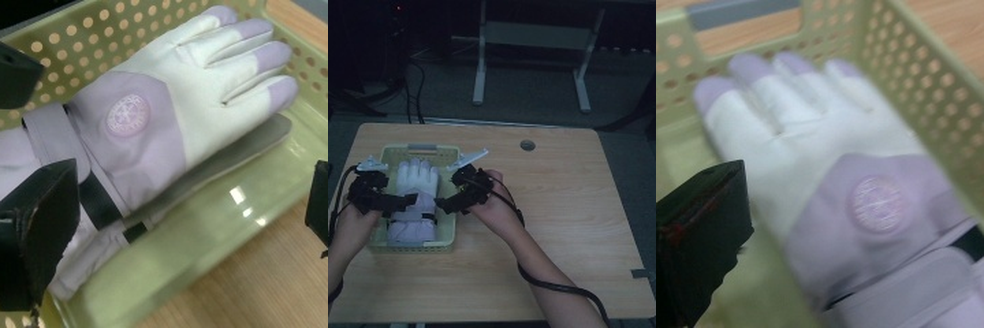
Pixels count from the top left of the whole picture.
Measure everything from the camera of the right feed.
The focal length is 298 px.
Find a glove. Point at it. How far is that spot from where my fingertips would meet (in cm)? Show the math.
Where the fingertips would meet: at (886, 183), depth ≈ 11.4 cm
Glove: at (797, 129), depth ≈ 16.5 cm
Ahead = object depth − fingertip depth = 16.5 − 11.4 = 5.1 cm
Right of the fingertips ≈ -4.5 cm
Down from the fingertips ≈ -2.7 cm
Straight-line distance = √(ahead² + right² + down²) = √(5.1² + (-4.5)² + (-2.7)²) = 7.3 cm
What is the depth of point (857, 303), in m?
0.137
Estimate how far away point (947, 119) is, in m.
0.226
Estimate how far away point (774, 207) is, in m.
0.153
